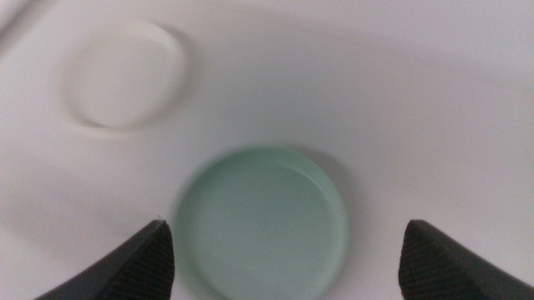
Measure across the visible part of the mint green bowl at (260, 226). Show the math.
Physical span ≈ 17.9 cm
Edge pixels: (173, 224), (347, 224)
Apparent span = 347 - 173 = 174 px
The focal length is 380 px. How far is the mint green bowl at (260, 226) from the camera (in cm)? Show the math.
Distance from the camera = focal length * physical span / apparent span = 380 * 17.9 / 174 = 39.1 cm
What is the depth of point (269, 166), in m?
0.422
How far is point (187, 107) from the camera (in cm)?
48.2
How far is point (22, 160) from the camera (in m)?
0.479
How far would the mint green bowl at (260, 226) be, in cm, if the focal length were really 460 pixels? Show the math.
Distance from the camera = focal length * physical span / apparent span = 460 * 17.9 / 174 = 47.3 cm
